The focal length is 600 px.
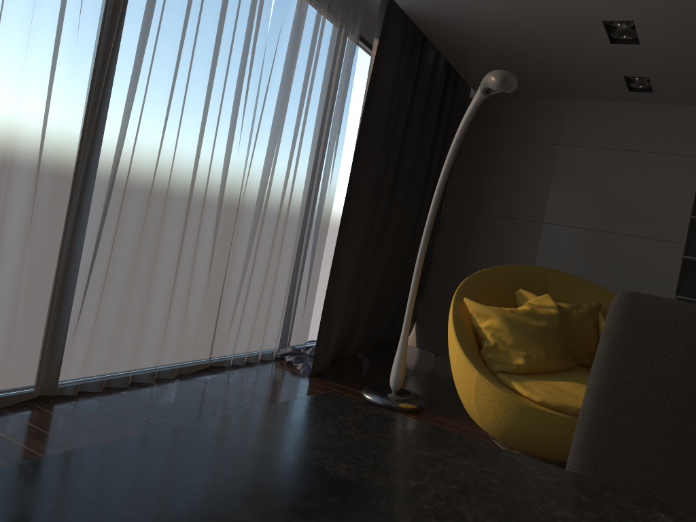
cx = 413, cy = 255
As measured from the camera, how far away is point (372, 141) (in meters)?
4.20

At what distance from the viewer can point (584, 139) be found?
16.9 feet

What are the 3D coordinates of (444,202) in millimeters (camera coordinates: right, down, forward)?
(306, -512, 5865)

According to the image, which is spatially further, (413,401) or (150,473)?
(413,401)

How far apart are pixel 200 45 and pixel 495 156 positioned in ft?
10.2

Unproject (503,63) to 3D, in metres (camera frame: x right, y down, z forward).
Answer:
(0.70, -1.49, 4.64)

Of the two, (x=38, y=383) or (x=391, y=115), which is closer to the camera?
(x=38, y=383)

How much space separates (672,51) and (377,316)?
297 centimetres

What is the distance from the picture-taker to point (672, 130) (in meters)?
4.83

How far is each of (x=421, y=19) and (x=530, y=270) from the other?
1.85m

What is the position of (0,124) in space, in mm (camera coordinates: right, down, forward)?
(-1539, -488, 2226)

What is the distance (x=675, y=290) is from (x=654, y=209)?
67 cm

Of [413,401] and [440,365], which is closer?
[413,401]

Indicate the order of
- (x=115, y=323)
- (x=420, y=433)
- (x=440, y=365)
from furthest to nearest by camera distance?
1. (x=440, y=365)
2. (x=115, y=323)
3. (x=420, y=433)

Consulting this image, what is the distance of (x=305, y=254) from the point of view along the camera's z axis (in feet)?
14.3

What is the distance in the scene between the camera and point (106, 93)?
2.65m

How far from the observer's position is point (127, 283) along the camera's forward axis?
2.86 meters

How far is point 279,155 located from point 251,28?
836 mm

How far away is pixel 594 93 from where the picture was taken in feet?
16.2

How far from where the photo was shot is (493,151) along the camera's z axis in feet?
18.4

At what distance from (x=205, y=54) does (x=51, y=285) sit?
138cm

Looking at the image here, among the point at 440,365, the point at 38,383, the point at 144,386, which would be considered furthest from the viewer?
the point at 440,365

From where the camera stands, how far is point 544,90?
202 inches
